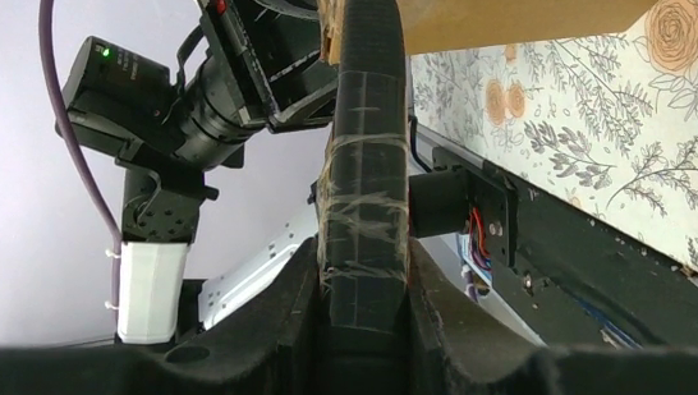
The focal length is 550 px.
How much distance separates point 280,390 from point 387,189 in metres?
0.05

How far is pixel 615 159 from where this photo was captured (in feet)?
1.02

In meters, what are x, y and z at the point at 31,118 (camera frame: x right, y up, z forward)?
(-0.430, 0.108, 0.755)

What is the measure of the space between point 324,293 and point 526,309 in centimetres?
39.0

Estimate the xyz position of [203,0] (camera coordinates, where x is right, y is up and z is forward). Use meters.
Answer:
(-0.086, 0.118, 0.329)

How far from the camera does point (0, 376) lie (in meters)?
0.03

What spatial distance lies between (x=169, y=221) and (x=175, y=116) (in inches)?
3.61

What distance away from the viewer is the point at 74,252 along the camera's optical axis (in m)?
0.82

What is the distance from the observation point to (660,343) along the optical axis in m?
0.30

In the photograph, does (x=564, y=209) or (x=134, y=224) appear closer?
(x=564, y=209)

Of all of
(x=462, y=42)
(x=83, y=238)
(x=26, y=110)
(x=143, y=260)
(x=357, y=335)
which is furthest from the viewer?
(x=83, y=238)

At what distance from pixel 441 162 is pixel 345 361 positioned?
52.4cm

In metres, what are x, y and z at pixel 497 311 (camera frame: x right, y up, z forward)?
(0.142, -0.108, 0.524)

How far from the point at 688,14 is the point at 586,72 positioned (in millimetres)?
86

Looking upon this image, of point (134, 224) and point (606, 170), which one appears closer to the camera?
point (606, 170)

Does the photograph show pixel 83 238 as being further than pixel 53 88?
Yes

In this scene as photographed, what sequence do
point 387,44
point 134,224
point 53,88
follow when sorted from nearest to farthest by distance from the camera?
point 387,44 < point 53,88 < point 134,224

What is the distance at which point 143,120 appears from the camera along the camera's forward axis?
0.37 meters

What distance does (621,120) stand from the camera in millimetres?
301

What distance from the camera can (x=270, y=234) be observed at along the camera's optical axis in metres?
0.86

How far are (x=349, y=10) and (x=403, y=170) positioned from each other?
0.169 ft

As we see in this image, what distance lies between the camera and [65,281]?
2.726 ft

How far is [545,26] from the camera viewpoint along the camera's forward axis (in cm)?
26.4
